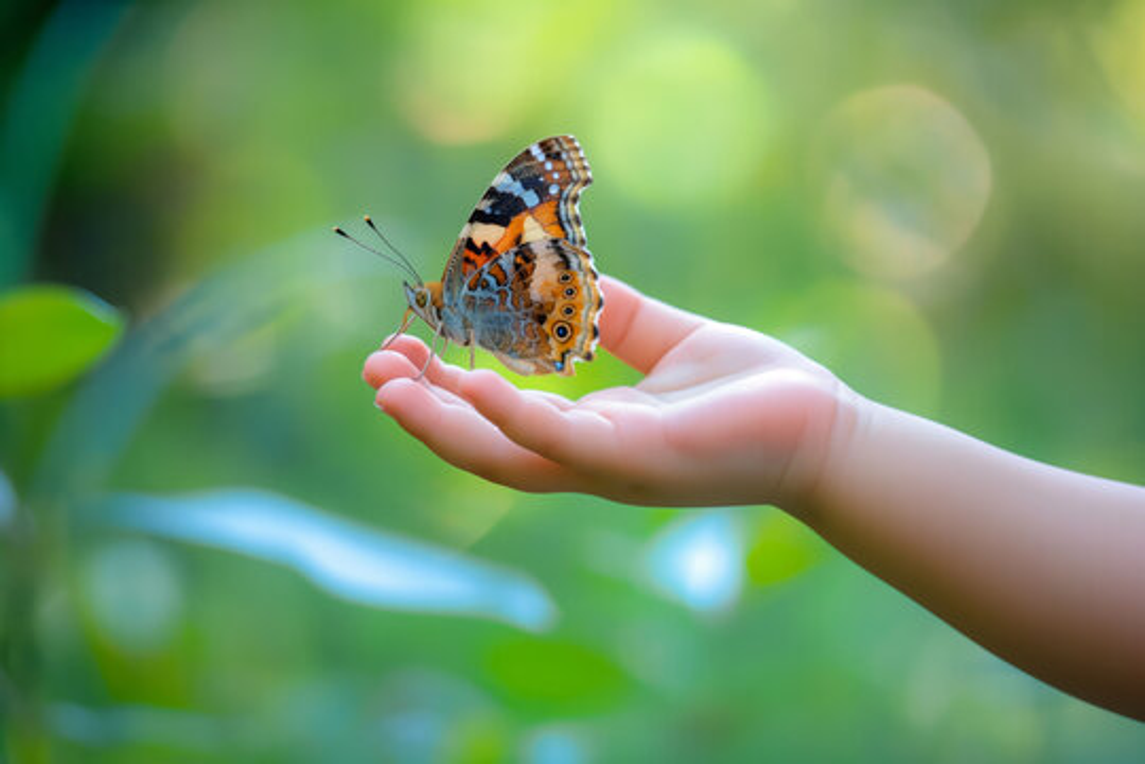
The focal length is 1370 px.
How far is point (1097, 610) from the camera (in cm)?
22.7
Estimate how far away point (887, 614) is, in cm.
41.7
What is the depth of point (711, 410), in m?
0.227
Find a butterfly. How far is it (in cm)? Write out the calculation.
Pixel: (518, 268)
Edge pixels: (471, 366), (565, 136)
Span in pixels = √((565 - 471)² + (366 - 136)²) = 248 px
Real span ≈ 5.4 cm
Depth = focal length · real span / span in pixels = 1370 · 5.4 / 248 = 29.8 cm
